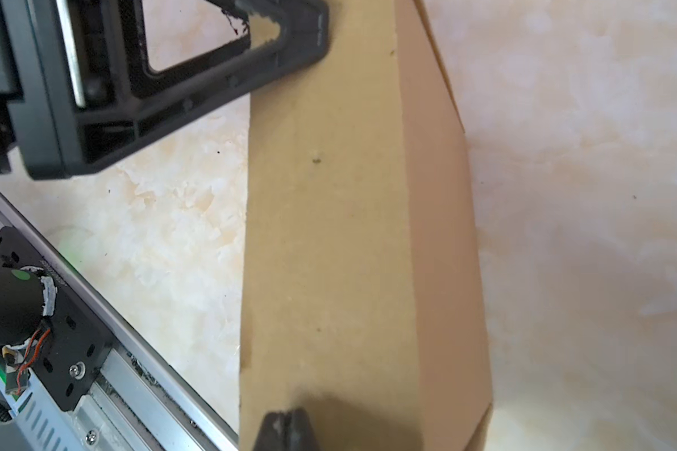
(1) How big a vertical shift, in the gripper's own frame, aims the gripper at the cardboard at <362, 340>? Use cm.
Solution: Estimate: 1.7 centimeters up.
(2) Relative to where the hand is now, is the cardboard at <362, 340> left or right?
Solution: Right.
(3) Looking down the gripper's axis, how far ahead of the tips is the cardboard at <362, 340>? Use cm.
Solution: Something like 1.2 centimeters.
